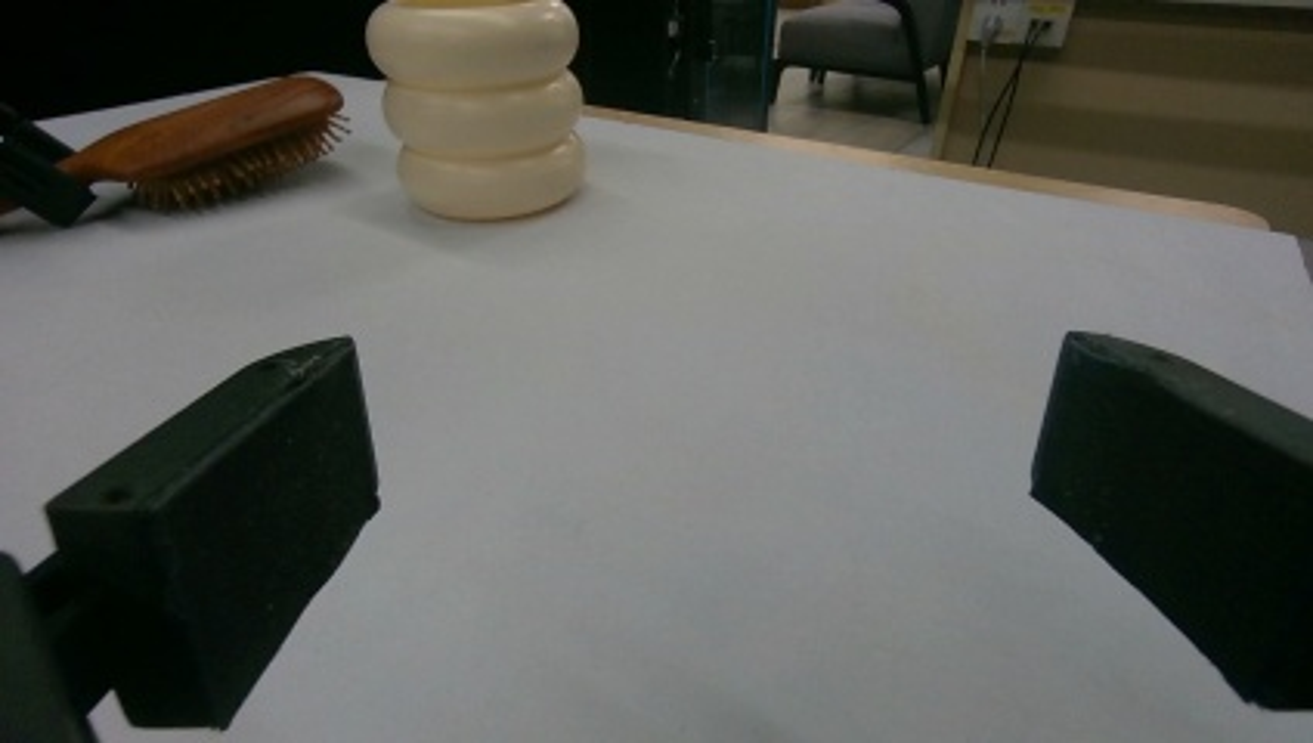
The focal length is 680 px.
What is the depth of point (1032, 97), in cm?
133.8
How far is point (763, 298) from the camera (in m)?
0.281
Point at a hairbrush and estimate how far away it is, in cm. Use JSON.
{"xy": [215, 131], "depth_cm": 35.9}
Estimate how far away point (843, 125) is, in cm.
321.3
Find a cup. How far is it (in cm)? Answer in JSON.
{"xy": [481, 106], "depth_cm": 32.0}
